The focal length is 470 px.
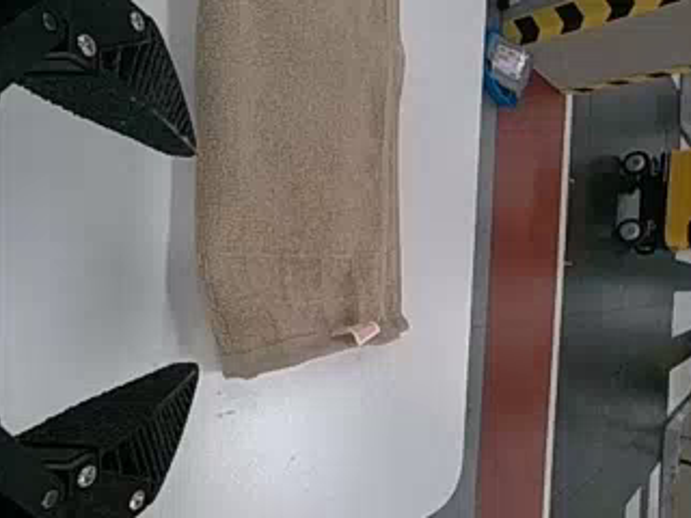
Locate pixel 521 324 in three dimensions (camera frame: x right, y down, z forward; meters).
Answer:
(0.931, 0.348, 2.418)

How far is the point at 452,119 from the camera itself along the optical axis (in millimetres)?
435

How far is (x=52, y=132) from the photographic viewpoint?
216 mm

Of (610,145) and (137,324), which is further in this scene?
(610,145)

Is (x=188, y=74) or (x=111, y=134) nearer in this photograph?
(x=111, y=134)

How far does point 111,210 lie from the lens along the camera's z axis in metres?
0.234

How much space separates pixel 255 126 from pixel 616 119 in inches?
158.67

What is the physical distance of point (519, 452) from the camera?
96.88 inches

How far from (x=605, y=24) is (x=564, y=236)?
49.91 inches

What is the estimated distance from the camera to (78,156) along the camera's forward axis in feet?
0.733

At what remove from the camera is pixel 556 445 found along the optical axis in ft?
9.276

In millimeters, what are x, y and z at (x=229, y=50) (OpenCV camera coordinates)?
(-62, -113, 257)

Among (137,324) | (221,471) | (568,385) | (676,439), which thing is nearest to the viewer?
(137,324)

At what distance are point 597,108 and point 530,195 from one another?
1.301 meters

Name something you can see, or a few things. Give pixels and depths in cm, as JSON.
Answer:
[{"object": "small white tag", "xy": [366, 333], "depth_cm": 31.1}]

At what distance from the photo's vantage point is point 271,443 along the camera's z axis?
12.02 inches

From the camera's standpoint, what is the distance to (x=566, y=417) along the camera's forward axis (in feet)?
9.617

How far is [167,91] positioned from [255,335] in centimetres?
13.6
